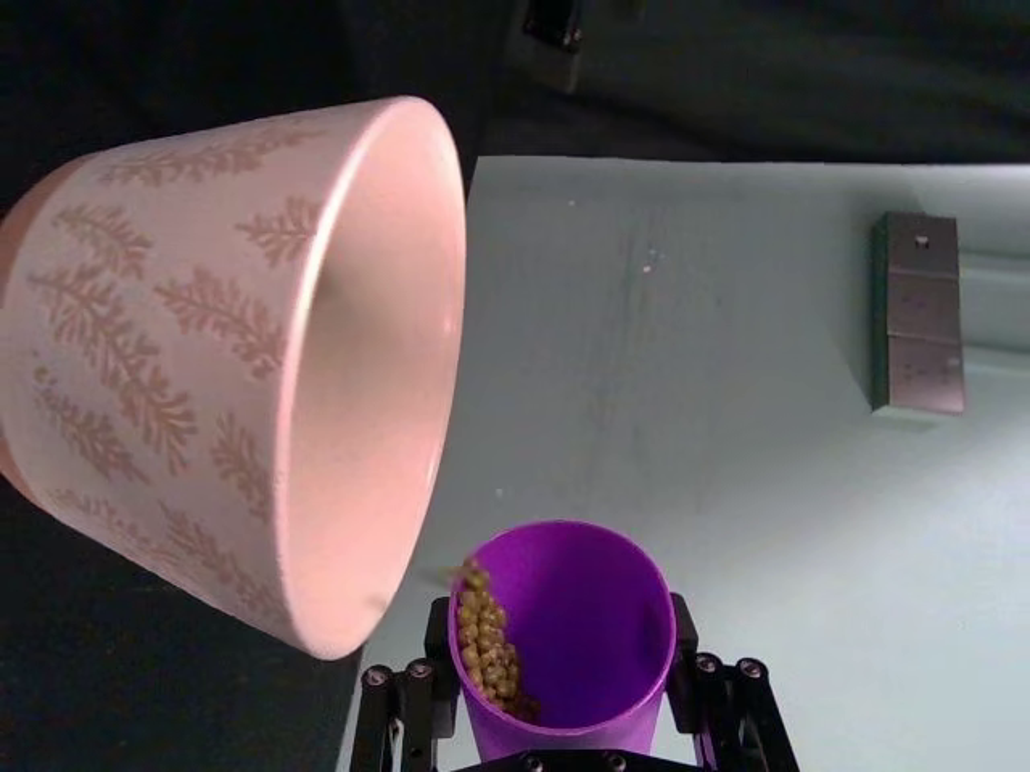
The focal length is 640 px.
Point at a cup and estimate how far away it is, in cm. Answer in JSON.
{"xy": [230, 312], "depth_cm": 9.8}
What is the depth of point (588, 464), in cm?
75.8
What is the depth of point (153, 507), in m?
0.11
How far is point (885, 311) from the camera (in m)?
0.77
